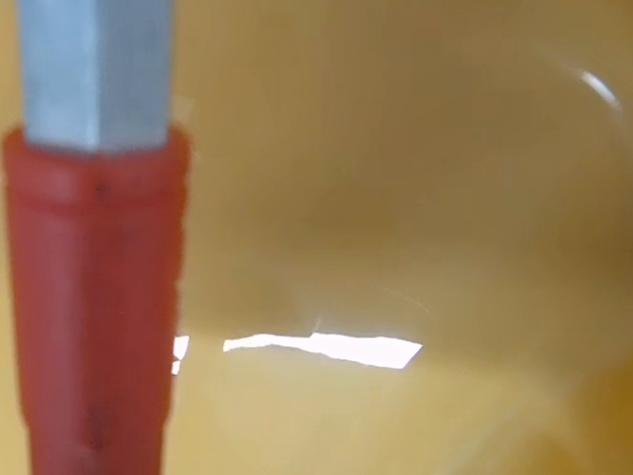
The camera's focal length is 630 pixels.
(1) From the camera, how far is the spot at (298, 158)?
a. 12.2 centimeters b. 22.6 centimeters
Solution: a
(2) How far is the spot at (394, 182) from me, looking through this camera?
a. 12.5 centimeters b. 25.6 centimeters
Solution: a
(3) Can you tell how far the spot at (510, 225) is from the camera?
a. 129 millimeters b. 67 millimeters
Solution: a
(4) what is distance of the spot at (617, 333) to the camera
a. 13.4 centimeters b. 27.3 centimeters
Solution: a
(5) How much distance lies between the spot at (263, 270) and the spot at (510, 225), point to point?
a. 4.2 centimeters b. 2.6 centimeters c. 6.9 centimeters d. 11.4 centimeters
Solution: a
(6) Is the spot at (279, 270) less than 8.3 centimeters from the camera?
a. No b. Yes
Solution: a
